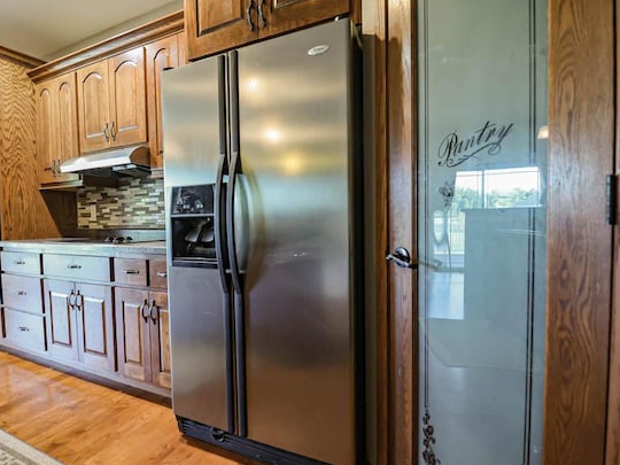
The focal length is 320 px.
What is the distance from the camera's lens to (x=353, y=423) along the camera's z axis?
3.98ft

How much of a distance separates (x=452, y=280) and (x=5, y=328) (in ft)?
11.4

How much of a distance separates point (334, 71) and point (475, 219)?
72 centimetres

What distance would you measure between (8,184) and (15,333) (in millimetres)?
1254

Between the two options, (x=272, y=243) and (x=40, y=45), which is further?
(x=40, y=45)

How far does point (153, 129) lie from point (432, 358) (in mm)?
2183

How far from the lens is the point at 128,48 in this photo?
2.22 m

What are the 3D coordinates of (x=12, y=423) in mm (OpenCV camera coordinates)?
(-1647, 1054, 1659)

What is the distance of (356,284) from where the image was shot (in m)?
1.23

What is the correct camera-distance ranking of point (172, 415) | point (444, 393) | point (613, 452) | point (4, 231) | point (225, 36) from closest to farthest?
point (613, 452), point (444, 393), point (225, 36), point (172, 415), point (4, 231)

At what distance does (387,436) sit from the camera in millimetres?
1207

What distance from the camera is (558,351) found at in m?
0.75

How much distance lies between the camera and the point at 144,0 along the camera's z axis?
2.41 m

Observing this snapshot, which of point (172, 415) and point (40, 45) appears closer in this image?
point (172, 415)

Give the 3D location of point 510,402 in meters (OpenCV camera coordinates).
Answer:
(0.54, 0.46, 0.88)

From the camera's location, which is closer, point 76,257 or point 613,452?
point 613,452

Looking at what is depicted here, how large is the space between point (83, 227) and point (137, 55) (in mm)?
1759

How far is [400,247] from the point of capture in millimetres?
1130

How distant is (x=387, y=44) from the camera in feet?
3.79

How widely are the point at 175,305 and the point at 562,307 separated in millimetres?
1487

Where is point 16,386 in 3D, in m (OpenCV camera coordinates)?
(-2.01, 1.05, 2.06)

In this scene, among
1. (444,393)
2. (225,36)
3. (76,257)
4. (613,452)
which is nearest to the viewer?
(613,452)

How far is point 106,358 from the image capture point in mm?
2034
